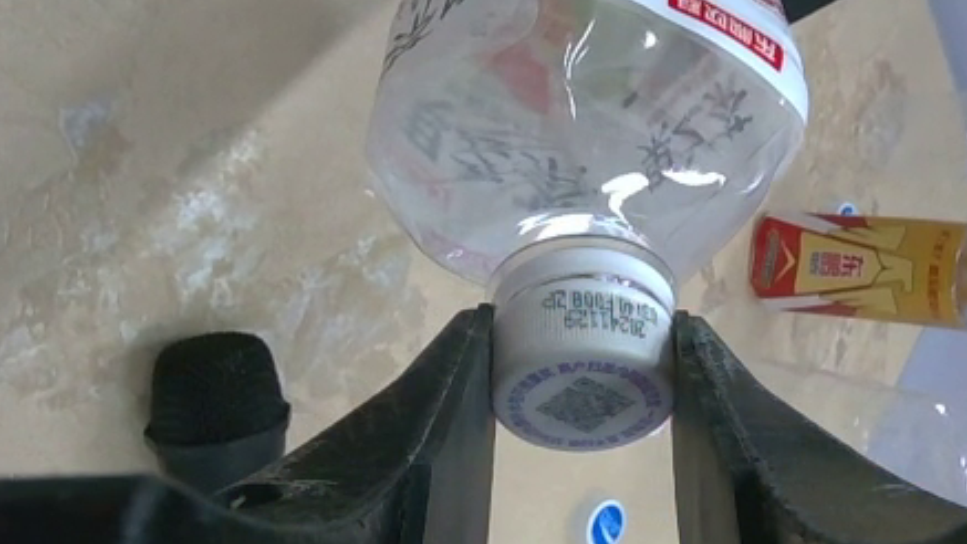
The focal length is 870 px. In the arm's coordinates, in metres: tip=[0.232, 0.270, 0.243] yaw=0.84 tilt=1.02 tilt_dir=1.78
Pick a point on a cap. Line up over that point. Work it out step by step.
Cap: at (583, 337)
Where the gripper would land: (584, 334)
Offset right in the picture ≈ -0.013 m
Offset up in the picture ≈ 0.004 m
Picture right, in the arm's axes = (cos(yaw), sin(yaw)) = (cos(0.84), sin(0.84)) = (0.667, 0.745)
Picture up, in the arm's axes = (-sin(yaw), cos(yaw)) = (-0.745, 0.667)
Move = offset right * picture right + offset up * picture up = -0.013 * (0.667, 0.745) + 0.004 * (-0.745, 0.667) = (-0.012, -0.007) m
Goal = tip + move = (0.232, 0.270) + (-0.012, -0.007) = (0.220, 0.263) m
Distance to move = sqrt((-0.012)^2 + (-0.007)^2) = 0.014 m
Lined up before moving (within 0.02 m)? 0.014 < 0.02, so yes
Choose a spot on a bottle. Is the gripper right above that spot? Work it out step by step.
Bottle: at (937, 273)
Where the gripper would land: (584, 334)
Offset right in the picture ≈ 0.367 m
Offset up in the picture ≈ -0.046 m, after correcting for the viewing angle (in raw pixels, the point is above the landing spot)
Picture right, in the arm's axes = (cos(yaw), sin(yaw)) = (cos(0.84), sin(0.84)) = (0.667, 0.745)
Picture up, in the arm's axes = (-sin(yaw), cos(yaw)) = (-0.745, 0.667)
Move = offset right * picture right + offset up * picture up = 0.367 * (0.667, 0.745) + (-0.046) * (-0.745, 0.667) = (0.279, 0.243) m
Goal = tip + move = (0.232, 0.270) + (0.279, 0.243) = (0.511, 0.513) m
Distance to move = sqrt(0.279^2 + 0.243^2) = 0.370 m
Lined up (within 0.02 m)? 0.370 >= 0.02, so no
